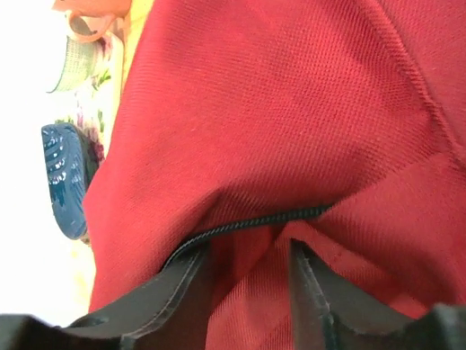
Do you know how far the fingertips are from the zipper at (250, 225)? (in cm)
roughly 2.9 centimetres
